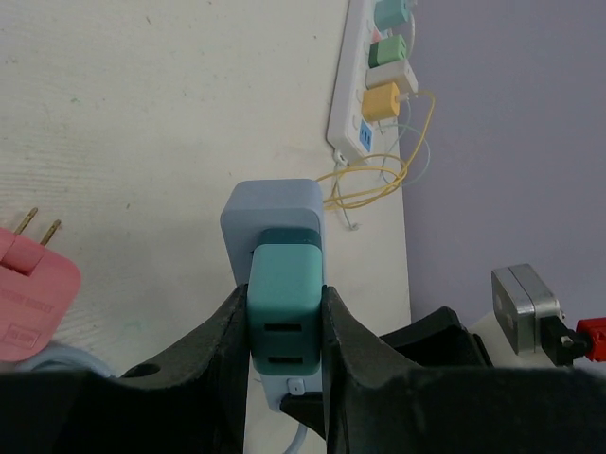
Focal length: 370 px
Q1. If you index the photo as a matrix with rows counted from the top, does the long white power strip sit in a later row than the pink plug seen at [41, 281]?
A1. No

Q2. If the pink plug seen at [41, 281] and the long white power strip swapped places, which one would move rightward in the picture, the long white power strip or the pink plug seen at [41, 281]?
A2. The pink plug

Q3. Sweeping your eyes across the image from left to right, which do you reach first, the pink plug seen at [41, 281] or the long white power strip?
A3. The pink plug

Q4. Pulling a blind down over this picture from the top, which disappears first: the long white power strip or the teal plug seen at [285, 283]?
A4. The long white power strip

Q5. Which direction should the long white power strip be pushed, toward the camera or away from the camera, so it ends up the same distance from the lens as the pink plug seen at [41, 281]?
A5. Toward the camera

